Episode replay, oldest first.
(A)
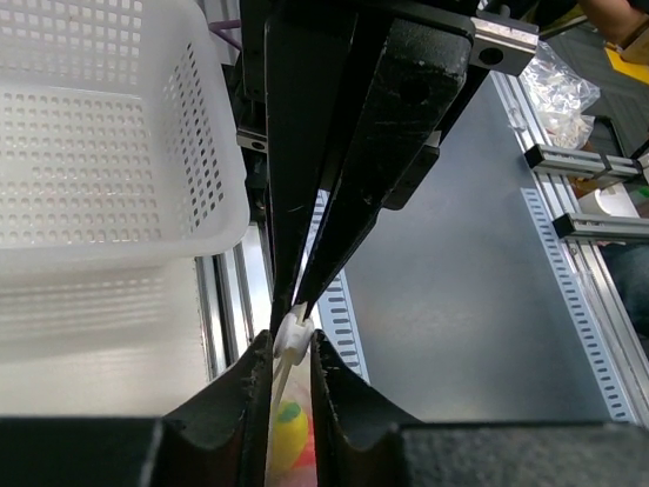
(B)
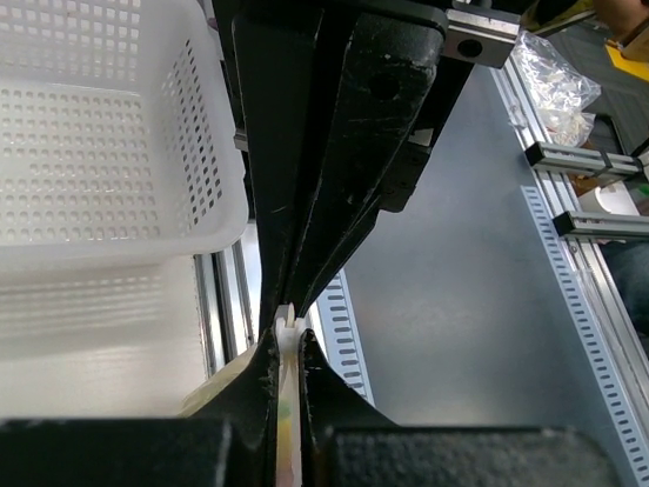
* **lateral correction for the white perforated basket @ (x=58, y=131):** 218 millimetres to the left
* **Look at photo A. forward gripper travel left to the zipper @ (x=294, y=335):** 6 millimetres
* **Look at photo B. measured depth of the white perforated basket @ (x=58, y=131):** 423 millimetres
